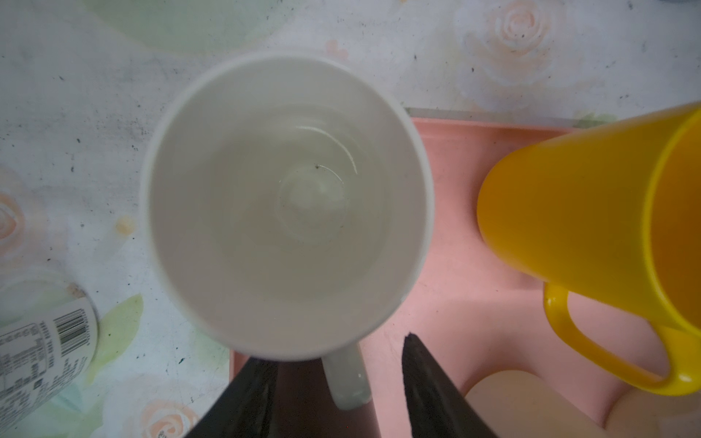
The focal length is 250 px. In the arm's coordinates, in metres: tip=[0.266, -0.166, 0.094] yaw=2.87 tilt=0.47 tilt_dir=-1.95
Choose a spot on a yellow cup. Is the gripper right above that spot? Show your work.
Yellow cup: pixel (591, 204)
Spot straight below the gripper: (339, 353)
Gap right in the image ≈ 0.095 m
Gap up in the image ≈ 0.053 m
Image right, in the arm's axes = (cos(yaw), sin(yaw)) = (cos(2.87), sin(2.87)) = (-0.963, 0.268)
Image up, in the arm's axes = (-sin(yaw), cos(yaw)) = (-0.268, -0.963)
Move = gap right · image right + gap up · image up = 0.095 · (-0.963, 0.268) + 0.053 · (-0.268, -0.963) = (-0.106, -0.026) m
New position = tip + move = (0.266, -0.166) + (-0.106, -0.026) = (0.160, -0.192) m
Length of the move = √((-0.106)² + (-0.026)²) = 0.109 m
Lined up (within 0.02 m)? 0.109 ≥ 0.02, so no
